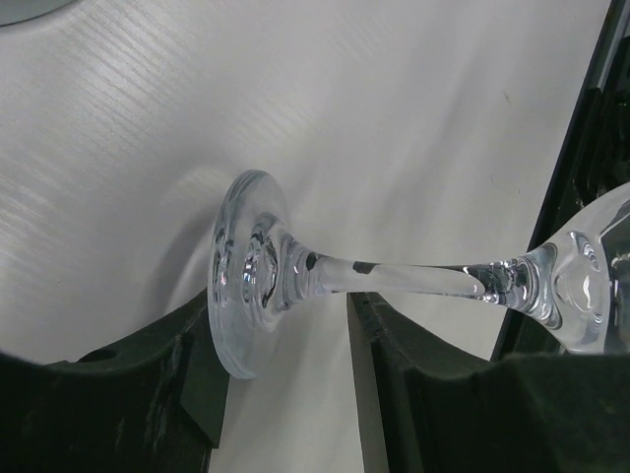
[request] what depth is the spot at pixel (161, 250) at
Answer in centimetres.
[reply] approximately 13.9 centimeters
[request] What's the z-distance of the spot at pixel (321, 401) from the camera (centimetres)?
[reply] approximately 18.2 centimeters
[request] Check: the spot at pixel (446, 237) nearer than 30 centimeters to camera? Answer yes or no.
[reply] yes
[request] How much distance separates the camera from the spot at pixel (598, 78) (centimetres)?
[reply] approximately 36.1 centimeters
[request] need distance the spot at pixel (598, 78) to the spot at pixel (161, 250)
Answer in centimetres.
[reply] approximately 42.2 centimeters
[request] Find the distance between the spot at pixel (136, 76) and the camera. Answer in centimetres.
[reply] approximately 13.3 centimeters
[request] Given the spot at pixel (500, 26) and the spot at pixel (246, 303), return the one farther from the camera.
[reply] the spot at pixel (500, 26)
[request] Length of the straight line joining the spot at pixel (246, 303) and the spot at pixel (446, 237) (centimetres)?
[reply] approximately 14.6 centimeters
